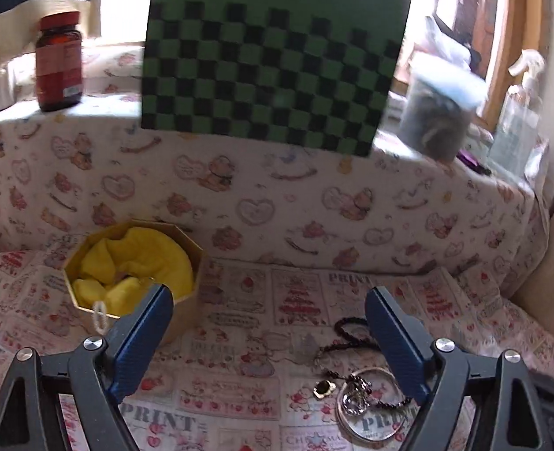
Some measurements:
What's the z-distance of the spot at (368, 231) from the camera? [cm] I'd estimate 27.1 centimetres.
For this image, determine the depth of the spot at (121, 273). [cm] The depth is 21.6 centimetres.
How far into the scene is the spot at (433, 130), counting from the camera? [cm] Somewhere near 23.6 centimetres.
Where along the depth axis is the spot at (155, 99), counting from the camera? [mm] Depth: 155 millimetres.
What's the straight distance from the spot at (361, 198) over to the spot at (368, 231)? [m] Straight line: 0.044 metres.
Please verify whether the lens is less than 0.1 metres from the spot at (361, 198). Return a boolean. false
